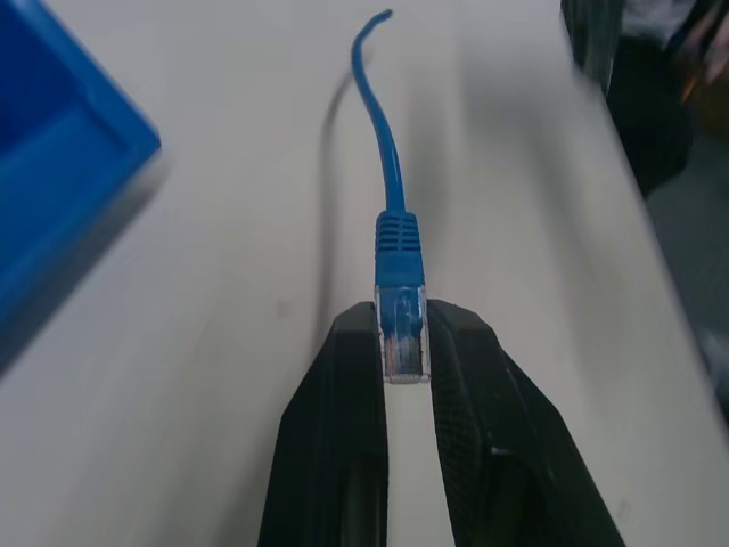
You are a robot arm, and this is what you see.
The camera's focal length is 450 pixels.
point <547, 156> depth value	0.235 m
point <630, 282> depth value	0.190 m
spatial distance point <329, 291> to point <386, 241>	0.066 m
range to point <527, 179>	0.221 m
